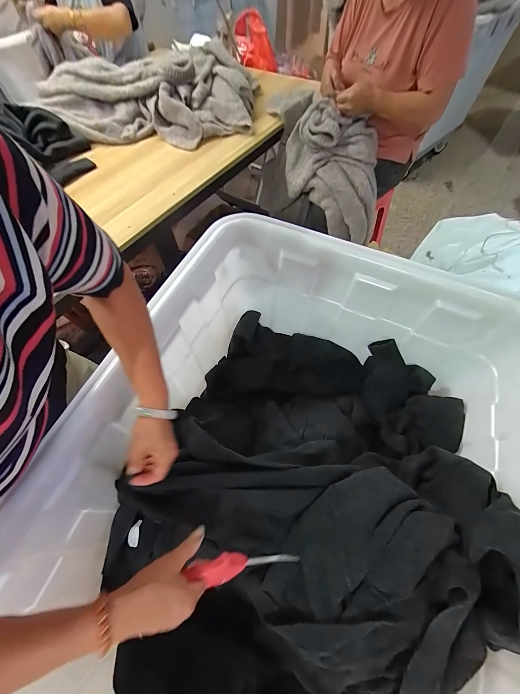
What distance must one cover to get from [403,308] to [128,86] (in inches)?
45.66

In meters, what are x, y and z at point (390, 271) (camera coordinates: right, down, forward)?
(0.273, -0.149, 0.602)

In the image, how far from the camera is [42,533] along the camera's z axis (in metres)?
0.391

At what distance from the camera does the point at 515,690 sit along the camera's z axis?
32.1 centimetres

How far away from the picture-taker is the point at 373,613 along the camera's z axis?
398mm

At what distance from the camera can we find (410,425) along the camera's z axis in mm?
723

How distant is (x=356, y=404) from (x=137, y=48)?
1.794 metres

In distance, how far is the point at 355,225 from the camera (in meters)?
1.060

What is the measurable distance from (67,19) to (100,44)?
147 mm

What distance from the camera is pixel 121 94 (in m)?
1.045

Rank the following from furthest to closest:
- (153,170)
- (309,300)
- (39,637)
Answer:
(153,170)
(309,300)
(39,637)

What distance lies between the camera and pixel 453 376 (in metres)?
0.705

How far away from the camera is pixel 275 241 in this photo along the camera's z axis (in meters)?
0.649

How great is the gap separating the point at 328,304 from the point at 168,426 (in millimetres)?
492

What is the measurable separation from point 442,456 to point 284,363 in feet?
1.427

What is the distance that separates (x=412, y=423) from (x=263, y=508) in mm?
480

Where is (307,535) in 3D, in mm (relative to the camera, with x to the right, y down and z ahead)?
(86, 342, 468)

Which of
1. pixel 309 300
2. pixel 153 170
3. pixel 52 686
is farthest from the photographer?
pixel 153 170

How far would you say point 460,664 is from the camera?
350 mm

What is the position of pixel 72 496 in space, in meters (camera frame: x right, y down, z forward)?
(-0.306, 0.247, 0.431)

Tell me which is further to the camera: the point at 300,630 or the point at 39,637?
the point at 300,630

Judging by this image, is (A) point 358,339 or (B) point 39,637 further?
(A) point 358,339

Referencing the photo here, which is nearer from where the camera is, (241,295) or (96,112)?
(241,295)
